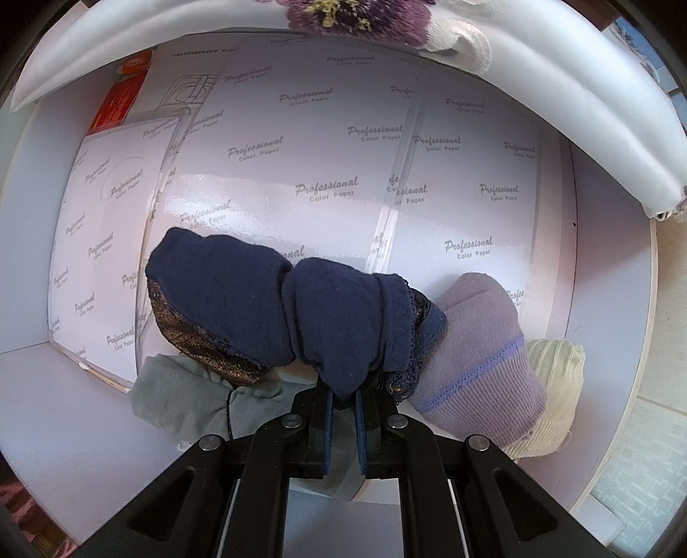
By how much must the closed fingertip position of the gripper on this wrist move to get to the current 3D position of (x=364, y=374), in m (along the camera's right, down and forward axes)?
(0.008, -0.006, -0.030)

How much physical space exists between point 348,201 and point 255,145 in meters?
0.069

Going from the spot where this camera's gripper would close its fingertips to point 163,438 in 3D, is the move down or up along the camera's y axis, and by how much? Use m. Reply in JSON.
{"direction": "down", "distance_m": 0.070}

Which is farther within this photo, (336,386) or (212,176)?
(212,176)

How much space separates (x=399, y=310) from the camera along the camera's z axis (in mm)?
102

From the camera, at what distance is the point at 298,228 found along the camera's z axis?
14.4 centimetres

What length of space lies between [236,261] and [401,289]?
68 millimetres

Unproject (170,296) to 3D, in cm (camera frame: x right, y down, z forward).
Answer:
(-7.3, 0.0, 9.9)

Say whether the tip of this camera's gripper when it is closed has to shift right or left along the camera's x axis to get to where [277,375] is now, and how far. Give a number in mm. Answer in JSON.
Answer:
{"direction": "left", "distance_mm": 34}

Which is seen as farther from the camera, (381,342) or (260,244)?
(260,244)

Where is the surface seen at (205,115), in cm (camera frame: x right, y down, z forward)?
(-9.3, -12.5, 13.7)

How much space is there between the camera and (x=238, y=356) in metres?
0.112

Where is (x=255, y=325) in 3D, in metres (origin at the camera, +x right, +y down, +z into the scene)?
(-0.033, 0.011, 0.101)

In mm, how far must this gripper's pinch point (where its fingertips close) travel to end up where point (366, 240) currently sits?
70

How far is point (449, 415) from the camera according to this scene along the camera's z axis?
11.4 centimetres

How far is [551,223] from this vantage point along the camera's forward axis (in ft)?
0.494

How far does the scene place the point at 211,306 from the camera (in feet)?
0.330

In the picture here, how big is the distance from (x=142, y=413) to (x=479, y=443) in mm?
158

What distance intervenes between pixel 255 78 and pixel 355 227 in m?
0.135

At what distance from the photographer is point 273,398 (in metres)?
0.124

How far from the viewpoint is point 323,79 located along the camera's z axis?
0.456 ft

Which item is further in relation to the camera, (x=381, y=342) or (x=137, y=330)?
(x=137, y=330)

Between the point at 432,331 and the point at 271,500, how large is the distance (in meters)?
0.095

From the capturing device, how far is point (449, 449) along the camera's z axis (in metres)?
0.069

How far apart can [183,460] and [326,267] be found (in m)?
0.086
